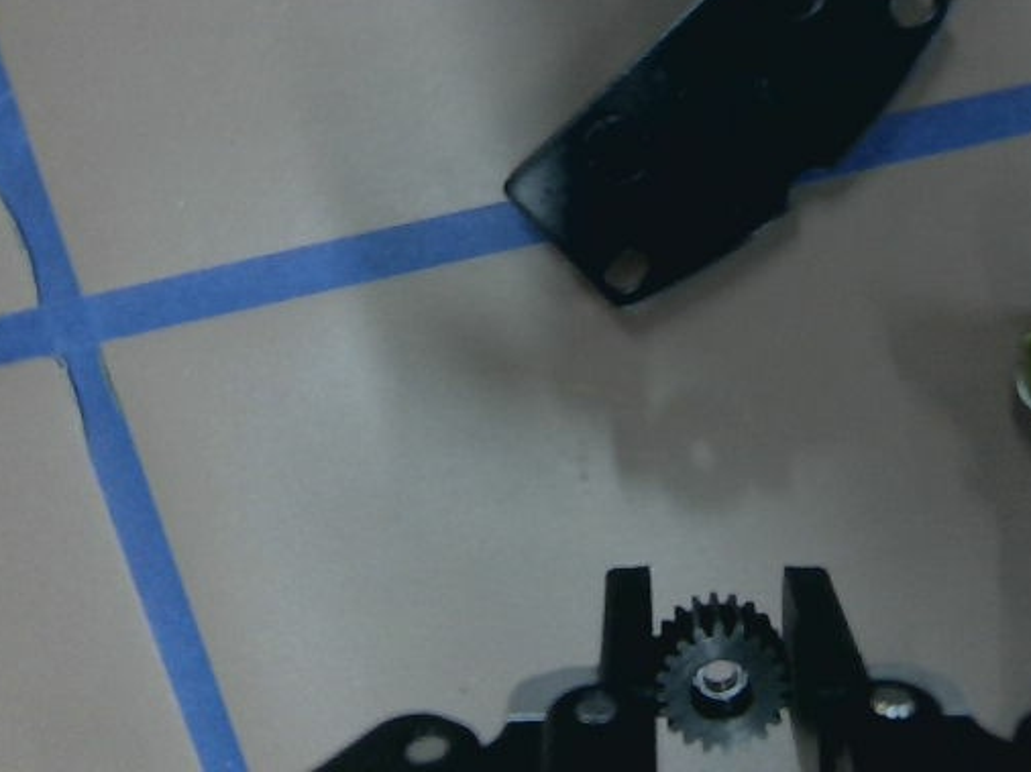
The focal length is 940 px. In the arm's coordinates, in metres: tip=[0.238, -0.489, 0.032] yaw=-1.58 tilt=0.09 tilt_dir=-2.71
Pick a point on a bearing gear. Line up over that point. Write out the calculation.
Bearing gear: at (720, 683)
Going straight down, the gripper lands at: (716, 624)
Error right in the picture ≈ 0.000 m
Error up in the picture ≈ -0.006 m
Picture right, in the arm's axes = (cos(yaw), sin(yaw)) = (cos(-1.58), sin(-1.58)) = (-0.009, -1.000)
Picture up, in the arm's axes = (-sin(yaw), cos(yaw)) = (1.000, -0.009)
Move = error right * picture right + error up * picture up = 0.000 * (-0.009, -1.000) + (-0.006) * (1.000, -0.009) = (-0.006, 0.000) m
New position = tip + move = (0.238, -0.489) + (-0.006, 0.000) = (0.232, -0.489) m
Distance to move = sqrt((-0.006)^2 + 0.000^2) = 0.006 m
Already lined up (within 0.02 m)? 0.006 < 0.02, so yes
